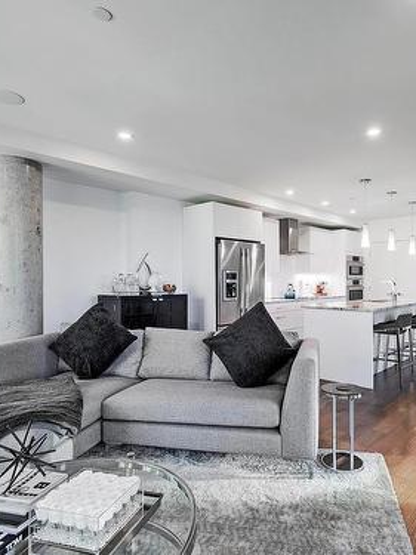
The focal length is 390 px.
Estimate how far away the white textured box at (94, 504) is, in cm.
133.1
